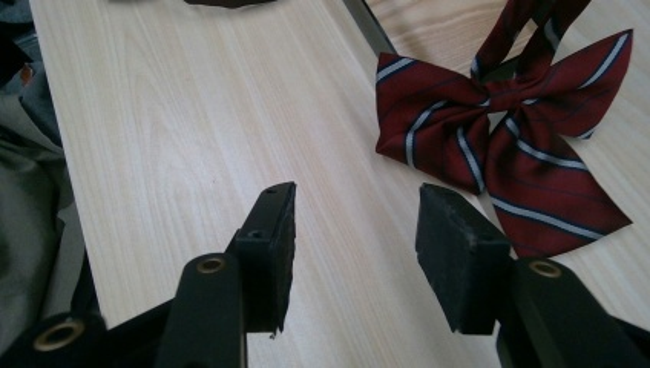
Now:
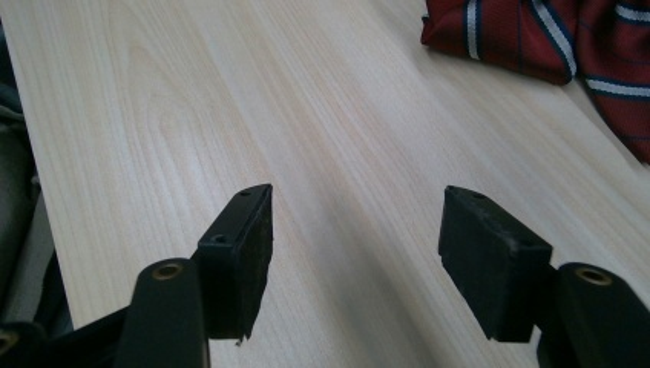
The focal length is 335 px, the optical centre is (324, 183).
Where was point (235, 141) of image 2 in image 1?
[231, 208]
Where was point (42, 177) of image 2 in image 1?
[85, 217]
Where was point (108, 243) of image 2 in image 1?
[133, 276]
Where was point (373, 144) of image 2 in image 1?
[331, 224]
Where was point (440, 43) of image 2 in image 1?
[389, 154]
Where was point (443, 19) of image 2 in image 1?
[392, 138]
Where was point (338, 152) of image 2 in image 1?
[305, 227]
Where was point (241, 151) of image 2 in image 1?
[235, 216]
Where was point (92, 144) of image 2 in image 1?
[124, 196]
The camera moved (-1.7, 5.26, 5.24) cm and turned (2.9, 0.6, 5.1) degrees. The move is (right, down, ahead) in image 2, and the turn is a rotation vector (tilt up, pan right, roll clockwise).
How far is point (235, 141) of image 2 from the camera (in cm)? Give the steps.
In image 1: (231, 208)
Lens distortion: small
Without the rotation = (231, 208) rotated by (-2.9, -0.6, -5.1) degrees = (230, 234)
Parallax in y = 234 − 141 = 93 px
Pixels from centre = 234 − 183 = 51 px
Depth = (focal length × move down − pixels from centre × move ahead) ÷ parallax = (335 × 5.26 − 51 × 5.24) ÷ 93 = (1762.1 − 267.24) ÷ 93 = 1494.86 ÷ 93 = 16.1 cm
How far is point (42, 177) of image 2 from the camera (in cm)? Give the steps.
In image 1: (85, 217)
Lens distortion: small
Without the rotation = (85, 217) rotated by (-2.9, -0.6, -5.1) degrees = (83, 256)
Parallax in y = 256 − 177 = 79 px
Pixels from centre = 256 − 183 = 73 px
Depth = (focal length × move down − pixels from centre × move ahead) ÷ parallax = (335 × 5.26 − 73 × 5.24) ÷ 79 = (1762.1 − 382.52) ÷ 79 = 1379.58 ÷ 79 = 17.5 cm
